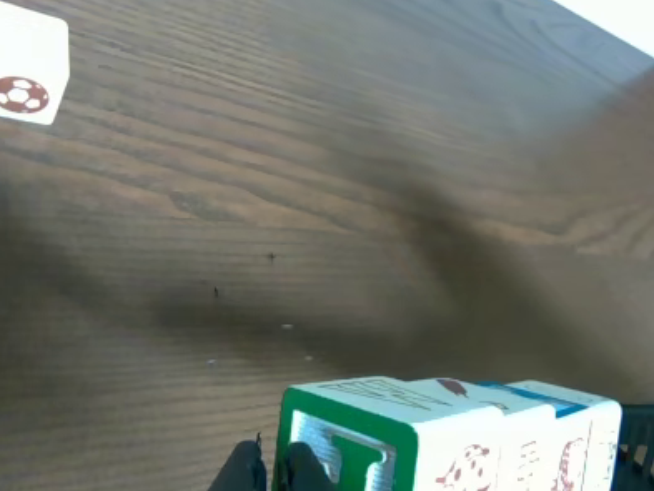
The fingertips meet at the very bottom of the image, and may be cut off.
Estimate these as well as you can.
Move the end effector until it points at the ladybird block seen at x=22, y=67 — how far in each direction, sideways and vertical? Answer in cm.
Left: 9.2cm / up: 5.6cm.

How much more must the gripper move forward for its fingers to be level with the ladybird block seen at x=22, y=67? Answer in cm.
13.8cm.

